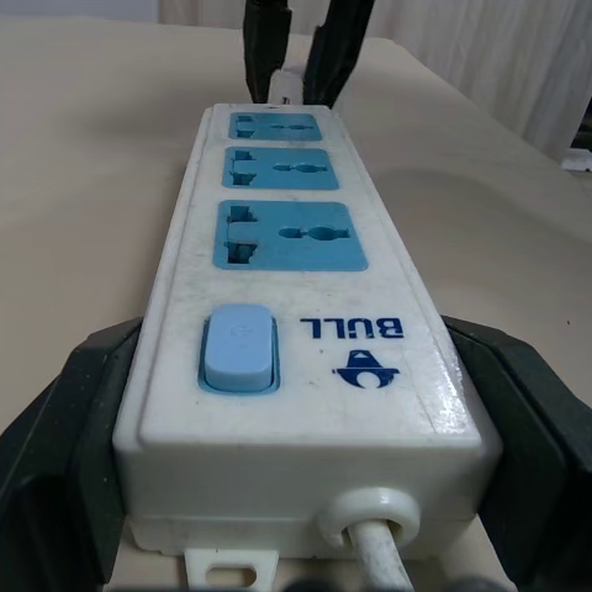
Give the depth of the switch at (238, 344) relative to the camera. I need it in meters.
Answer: It's 0.078 meters away.
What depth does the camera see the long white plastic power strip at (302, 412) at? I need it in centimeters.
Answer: Looks like 7.2 centimeters.
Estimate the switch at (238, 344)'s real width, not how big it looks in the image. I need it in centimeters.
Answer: Something like 1.1 centimeters.
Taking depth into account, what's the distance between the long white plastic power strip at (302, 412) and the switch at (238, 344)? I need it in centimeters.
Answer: It's about 1.5 centimeters.
